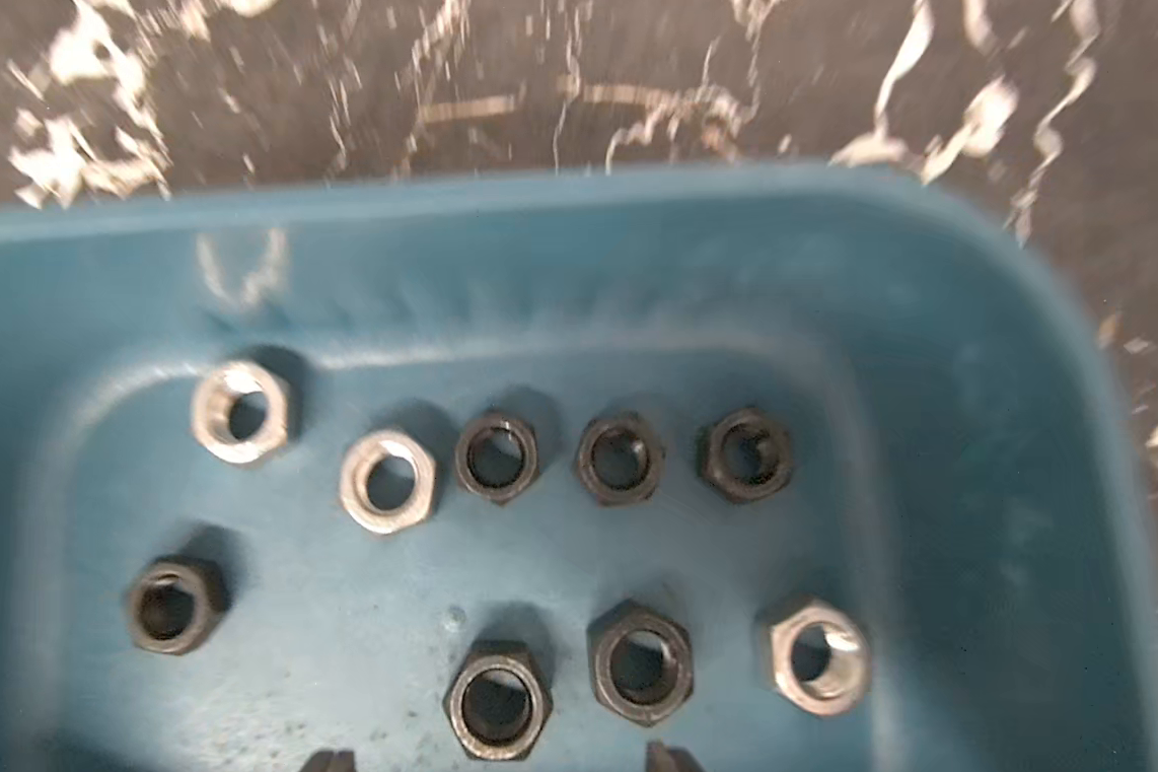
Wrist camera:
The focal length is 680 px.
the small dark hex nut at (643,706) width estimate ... 27 millimetres
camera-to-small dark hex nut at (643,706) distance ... 162 millimetres
